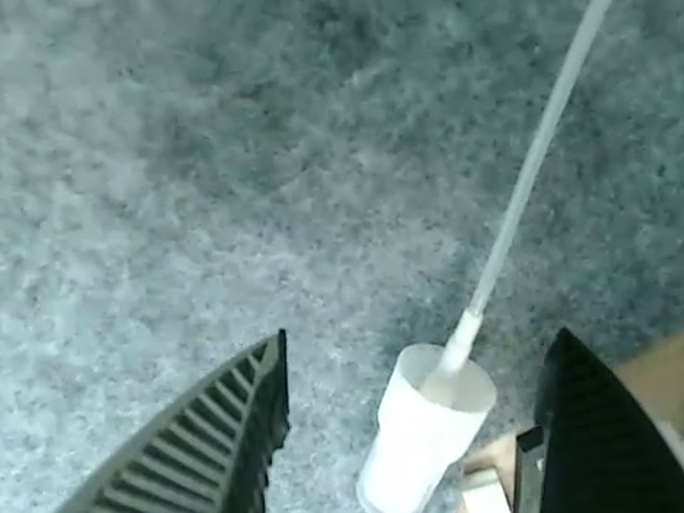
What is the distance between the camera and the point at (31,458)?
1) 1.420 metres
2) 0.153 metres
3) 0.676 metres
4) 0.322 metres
2
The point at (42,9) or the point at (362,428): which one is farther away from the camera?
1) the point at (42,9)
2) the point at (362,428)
2
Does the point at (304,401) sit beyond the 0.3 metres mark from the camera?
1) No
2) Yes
1
